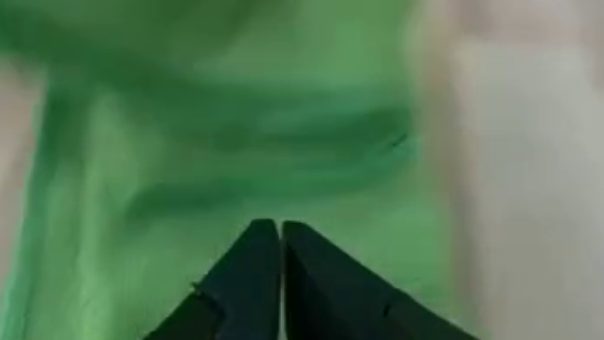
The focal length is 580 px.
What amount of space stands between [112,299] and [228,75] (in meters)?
0.060

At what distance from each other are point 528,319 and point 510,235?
23mm

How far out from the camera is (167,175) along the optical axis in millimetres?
147

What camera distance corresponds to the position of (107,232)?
142 millimetres

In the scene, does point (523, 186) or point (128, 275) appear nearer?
point (128, 275)

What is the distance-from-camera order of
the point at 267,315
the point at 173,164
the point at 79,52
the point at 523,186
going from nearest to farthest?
the point at 267,315, the point at 79,52, the point at 173,164, the point at 523,186

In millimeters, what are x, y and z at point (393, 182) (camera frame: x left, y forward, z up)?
(-24, 163, -3)

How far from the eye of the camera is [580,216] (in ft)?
0.558

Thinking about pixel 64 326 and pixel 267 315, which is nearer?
pixel 267 315

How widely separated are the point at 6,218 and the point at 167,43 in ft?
0.226

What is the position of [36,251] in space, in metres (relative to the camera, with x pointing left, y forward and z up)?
(0.068, 0.141, -0.021)

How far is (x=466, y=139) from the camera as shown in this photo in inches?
7.18

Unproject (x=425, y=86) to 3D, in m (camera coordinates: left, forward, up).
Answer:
(-0.040, 0.194, 0.028)

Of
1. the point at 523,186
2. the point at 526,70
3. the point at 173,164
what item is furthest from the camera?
the point at 526,70

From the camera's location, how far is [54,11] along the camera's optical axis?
11.9 centimetres

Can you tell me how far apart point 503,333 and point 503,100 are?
7.8cm

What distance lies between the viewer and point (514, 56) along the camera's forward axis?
206mm

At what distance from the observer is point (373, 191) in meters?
0.160

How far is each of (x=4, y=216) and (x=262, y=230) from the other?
0.089 meters

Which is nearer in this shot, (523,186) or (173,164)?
(173,164)

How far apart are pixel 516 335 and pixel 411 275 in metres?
0.028

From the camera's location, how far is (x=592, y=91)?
19.9cm

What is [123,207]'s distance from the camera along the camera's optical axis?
0.476 feet
